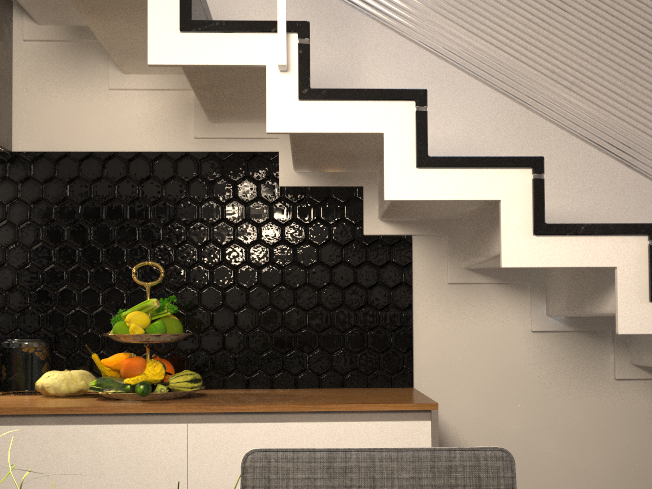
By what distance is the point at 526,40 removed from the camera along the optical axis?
2.21 metres

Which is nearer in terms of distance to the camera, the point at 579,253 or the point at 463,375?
the point at 579,253

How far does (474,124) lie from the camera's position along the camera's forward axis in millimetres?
3155

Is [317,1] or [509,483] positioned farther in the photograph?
[317,1]

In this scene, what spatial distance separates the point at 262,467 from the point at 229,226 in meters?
1.79

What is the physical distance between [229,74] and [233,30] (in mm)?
280

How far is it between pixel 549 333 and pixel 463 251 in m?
0.43

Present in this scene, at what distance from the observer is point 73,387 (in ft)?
8.98

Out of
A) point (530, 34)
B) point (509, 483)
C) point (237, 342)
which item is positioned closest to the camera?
point (509, 483)

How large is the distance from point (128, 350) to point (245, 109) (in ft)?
3.00

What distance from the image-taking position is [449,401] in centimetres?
307

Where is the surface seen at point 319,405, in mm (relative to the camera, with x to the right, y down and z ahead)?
(-18, 450, 2453)

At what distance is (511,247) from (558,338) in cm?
100

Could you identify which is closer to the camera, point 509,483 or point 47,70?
point 509,483

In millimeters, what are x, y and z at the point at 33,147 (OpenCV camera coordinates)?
(-1014, -335, 3121)

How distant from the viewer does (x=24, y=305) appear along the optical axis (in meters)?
3.05

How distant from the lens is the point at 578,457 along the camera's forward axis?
3.06 metres

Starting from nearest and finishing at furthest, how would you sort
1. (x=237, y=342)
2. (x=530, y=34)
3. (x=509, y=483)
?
(x=509, y=483) → (x=530, y=34) → (x=237, y=342)

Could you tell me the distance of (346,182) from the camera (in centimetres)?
310

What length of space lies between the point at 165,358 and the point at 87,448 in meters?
0.65

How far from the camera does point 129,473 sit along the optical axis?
2.43 metres

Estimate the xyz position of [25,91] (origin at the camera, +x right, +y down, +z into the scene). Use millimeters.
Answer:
(-1044, -530, 3139)

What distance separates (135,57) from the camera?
293 cm
